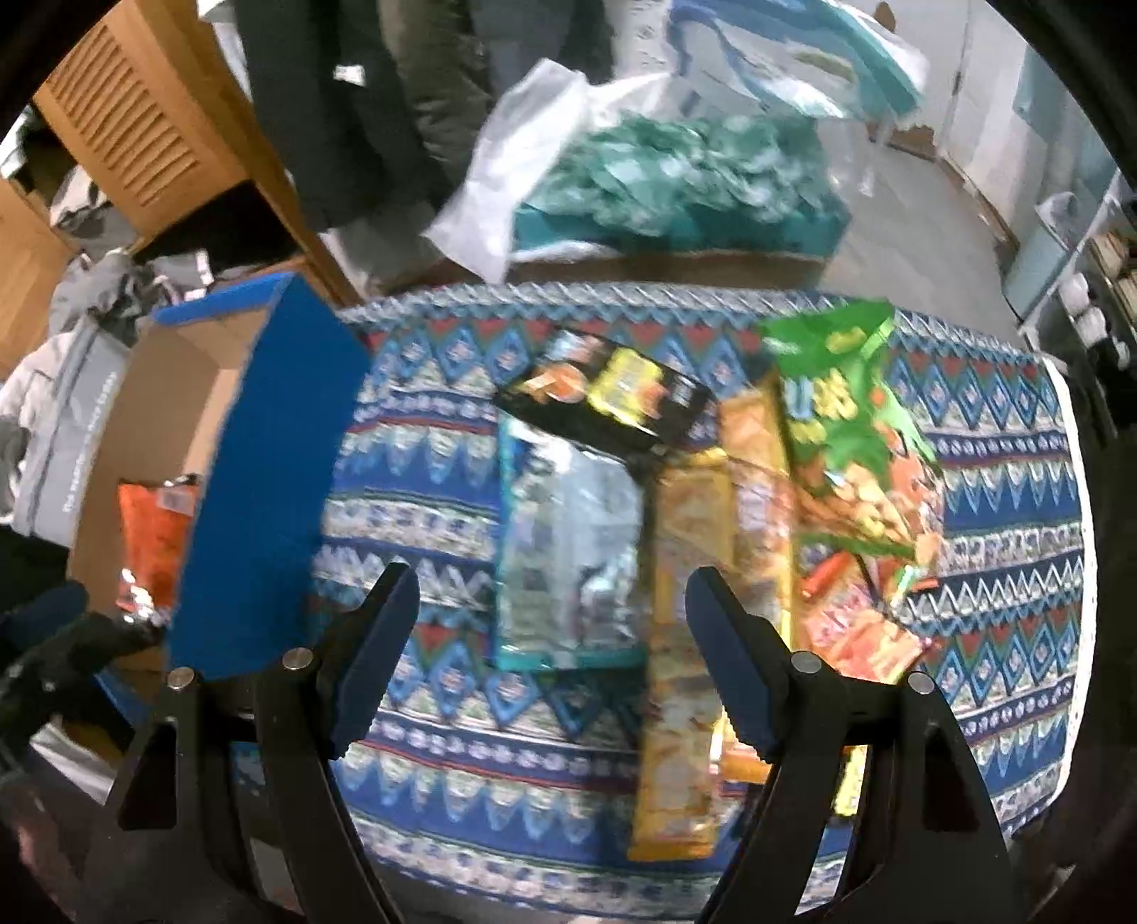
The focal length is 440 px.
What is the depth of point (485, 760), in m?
0.20
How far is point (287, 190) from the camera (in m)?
0.55
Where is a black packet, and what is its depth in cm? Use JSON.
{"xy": [594, 392], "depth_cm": 23.0}
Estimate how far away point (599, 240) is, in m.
0.38
